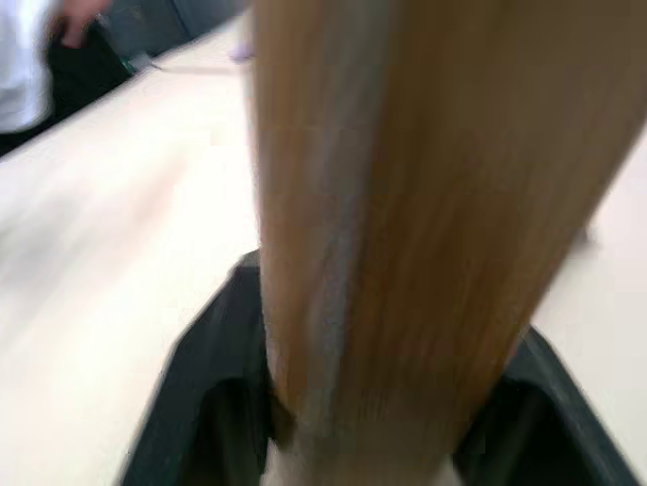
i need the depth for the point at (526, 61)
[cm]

4.1

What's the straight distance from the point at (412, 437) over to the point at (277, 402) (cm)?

2.2

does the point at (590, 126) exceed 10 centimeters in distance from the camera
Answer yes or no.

no

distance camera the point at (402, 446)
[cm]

6.2

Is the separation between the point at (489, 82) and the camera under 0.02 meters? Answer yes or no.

no

